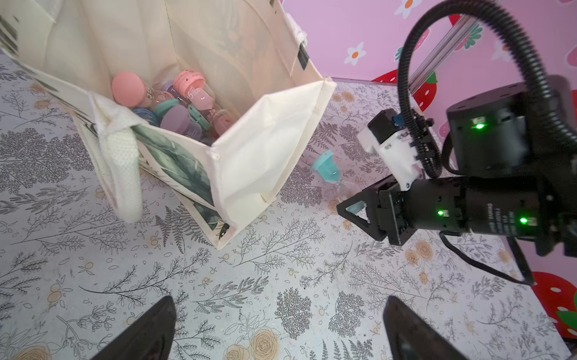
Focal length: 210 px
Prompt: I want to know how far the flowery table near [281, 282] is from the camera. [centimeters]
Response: 32.9 cm

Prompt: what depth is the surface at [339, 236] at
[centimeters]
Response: 39.3 cm

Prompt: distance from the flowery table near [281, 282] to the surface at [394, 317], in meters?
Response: 0.268 m

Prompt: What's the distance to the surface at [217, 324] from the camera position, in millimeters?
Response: 283 mm

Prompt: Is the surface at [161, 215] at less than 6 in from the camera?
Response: no

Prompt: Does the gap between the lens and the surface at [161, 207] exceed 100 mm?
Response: yes

